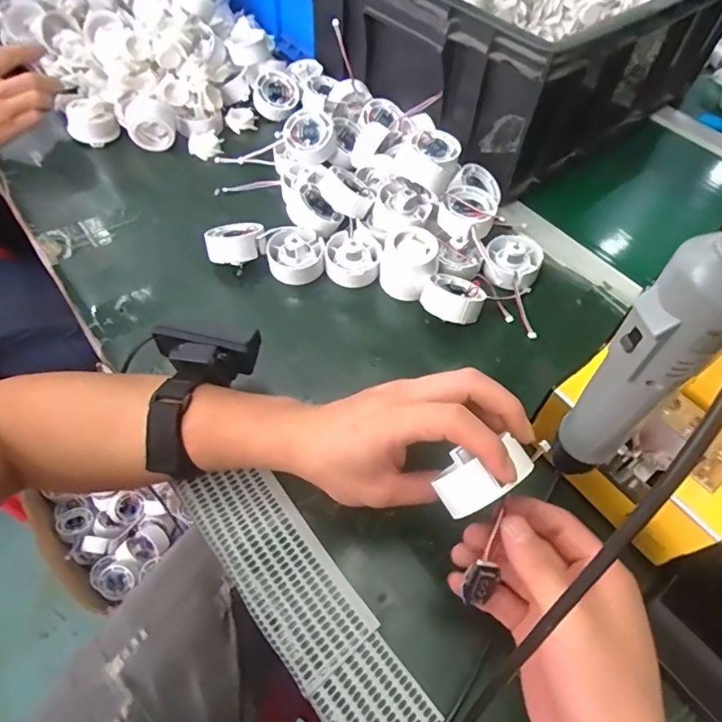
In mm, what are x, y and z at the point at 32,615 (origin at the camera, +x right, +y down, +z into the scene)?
(-656, 508, 1034)

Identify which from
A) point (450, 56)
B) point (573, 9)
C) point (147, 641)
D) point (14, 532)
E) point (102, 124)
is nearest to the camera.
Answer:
point (147, 641)

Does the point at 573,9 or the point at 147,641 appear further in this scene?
the point at 573,9

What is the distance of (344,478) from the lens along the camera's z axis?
0.291 meters

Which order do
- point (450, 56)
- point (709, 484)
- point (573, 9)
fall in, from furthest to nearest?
1. point (573, 9)
2. point (450, 56)
3. point (709, 484)

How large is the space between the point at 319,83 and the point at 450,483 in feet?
1.798

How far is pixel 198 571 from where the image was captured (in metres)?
0.452

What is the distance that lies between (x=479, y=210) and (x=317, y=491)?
30.0 cm

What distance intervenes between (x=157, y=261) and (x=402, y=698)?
0.420 m

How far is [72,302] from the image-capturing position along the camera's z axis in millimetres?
453

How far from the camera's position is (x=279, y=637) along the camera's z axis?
32.1cm

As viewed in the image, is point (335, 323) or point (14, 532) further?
point (14, 532)

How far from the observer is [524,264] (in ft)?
1.554

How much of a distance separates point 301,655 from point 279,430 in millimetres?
138

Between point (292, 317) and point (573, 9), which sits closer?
point (292, 317)

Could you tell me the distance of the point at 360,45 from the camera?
1.847 feet

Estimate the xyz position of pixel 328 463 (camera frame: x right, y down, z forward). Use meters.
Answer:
(-0.018, 0.060, 0.293)

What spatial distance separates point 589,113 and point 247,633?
24.93 inches

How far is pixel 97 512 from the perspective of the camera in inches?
35.23

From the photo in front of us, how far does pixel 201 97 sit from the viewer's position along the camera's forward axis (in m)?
0.587

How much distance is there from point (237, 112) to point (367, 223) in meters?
0.267

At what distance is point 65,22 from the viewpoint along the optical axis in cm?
68.6

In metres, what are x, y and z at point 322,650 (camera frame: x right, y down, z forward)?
(-0.023, 0.177, 0.310)
